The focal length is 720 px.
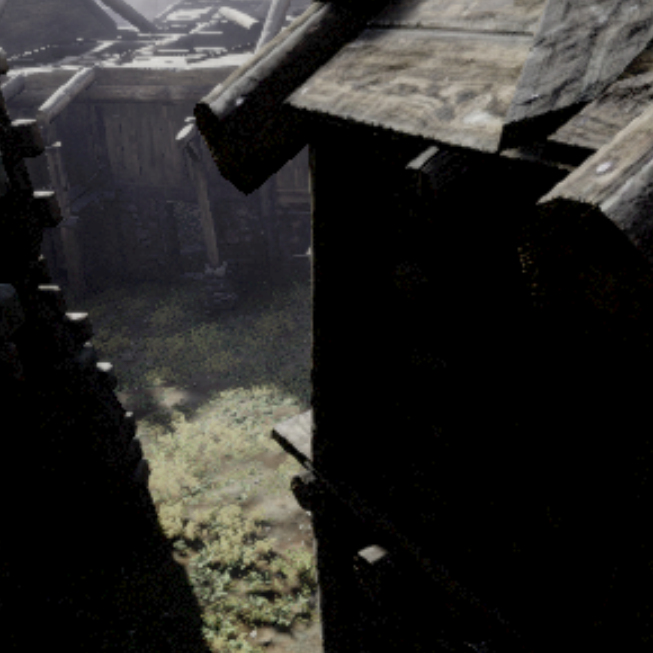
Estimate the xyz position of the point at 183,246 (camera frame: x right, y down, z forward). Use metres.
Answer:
(-4.87, -2.53, 23.80)

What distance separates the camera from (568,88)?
254 cm

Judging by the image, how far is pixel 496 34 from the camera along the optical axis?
320 centimetres

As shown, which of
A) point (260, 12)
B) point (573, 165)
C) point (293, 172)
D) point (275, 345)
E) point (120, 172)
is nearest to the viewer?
point (573, 165)

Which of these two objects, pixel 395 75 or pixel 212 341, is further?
pixel 212 341

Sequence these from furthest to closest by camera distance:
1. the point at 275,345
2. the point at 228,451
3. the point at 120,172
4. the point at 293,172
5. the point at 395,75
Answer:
1. the point at 120,172
2. the point at 293,172
3. the point at 275,345
4. the point at 228,451
5. the point at 395,75

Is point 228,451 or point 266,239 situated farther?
point 266,239

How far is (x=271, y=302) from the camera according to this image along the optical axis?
63.5 feet

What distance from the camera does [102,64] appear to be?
19.8 meters

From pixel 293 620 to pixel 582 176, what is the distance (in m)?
8.56

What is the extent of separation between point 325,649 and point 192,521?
5483 millimetres

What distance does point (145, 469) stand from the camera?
10.7 m

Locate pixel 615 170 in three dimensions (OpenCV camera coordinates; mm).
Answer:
(723, -385, 2010)

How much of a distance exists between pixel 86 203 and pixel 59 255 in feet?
10.3

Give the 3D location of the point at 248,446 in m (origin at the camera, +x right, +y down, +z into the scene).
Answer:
(-1.55, 2.32, 13.40)

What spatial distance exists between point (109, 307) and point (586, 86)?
18.8m

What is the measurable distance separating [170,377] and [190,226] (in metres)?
10.5

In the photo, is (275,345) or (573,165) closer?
(573,165)

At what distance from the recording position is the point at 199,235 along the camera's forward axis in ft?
78.3

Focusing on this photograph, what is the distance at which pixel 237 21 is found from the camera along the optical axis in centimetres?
2519

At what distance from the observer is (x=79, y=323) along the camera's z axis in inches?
379

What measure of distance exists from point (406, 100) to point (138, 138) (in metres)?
17.9

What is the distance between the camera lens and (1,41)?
73.6ft
